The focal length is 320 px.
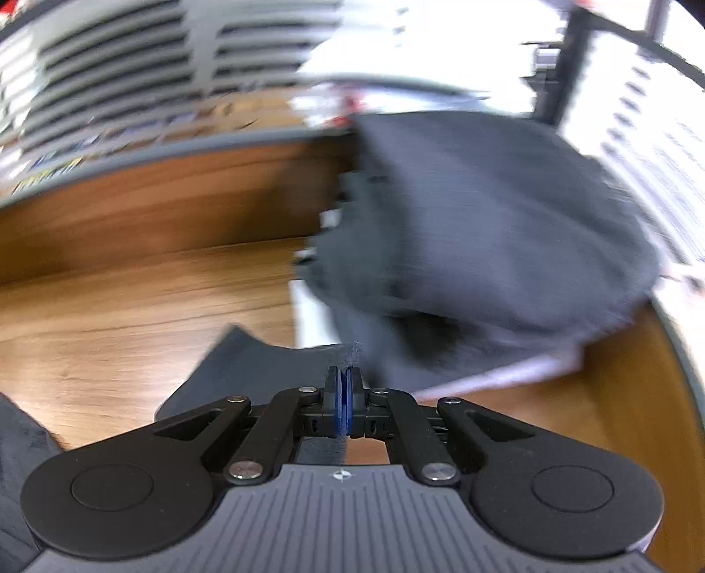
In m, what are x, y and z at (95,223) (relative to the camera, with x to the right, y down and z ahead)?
(-0.290, -0.087, 0.298)

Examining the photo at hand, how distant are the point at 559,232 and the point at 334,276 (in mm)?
168

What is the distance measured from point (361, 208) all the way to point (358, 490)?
0.24 m

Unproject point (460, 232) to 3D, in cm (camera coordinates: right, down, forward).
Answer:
(5.8, -3.2, 15.3)

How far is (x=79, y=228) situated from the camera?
294mm

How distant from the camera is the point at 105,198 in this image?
280 mm

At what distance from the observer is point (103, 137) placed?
0.766ft

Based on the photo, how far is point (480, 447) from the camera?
6.1 centimetres

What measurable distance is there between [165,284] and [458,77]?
39.7cm

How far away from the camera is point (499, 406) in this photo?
0.28m

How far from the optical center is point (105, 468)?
46 mm

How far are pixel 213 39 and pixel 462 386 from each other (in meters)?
0.38

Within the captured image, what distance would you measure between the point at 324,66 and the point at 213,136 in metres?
0.13

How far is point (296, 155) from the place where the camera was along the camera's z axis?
31.0 cm

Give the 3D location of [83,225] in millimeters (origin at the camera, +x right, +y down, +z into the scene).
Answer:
(-309, -86, 293)

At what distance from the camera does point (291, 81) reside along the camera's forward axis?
25.6 centimetres

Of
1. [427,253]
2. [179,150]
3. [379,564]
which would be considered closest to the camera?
[379,564]

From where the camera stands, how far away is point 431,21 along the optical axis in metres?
0.22

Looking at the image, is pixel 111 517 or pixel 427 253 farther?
pixel 427 253

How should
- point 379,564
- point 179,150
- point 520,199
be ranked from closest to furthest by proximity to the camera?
point 379,564 → point 520,199 → point 179,150

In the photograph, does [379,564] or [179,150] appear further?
[179,150]

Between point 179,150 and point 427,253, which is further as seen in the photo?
point 179,150

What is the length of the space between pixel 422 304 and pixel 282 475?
0.12 metres
